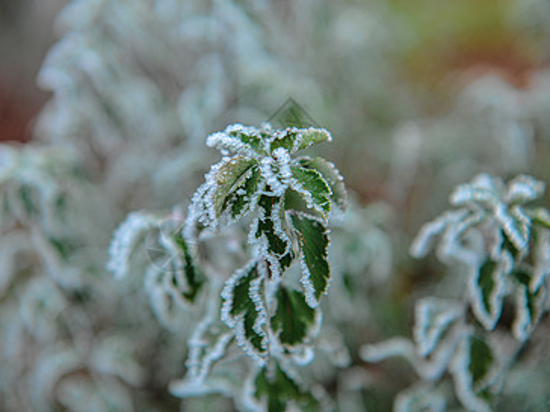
Looking at the frost-covered leaf at (247, 310), how wide is it? Around 1.3 centimetres.
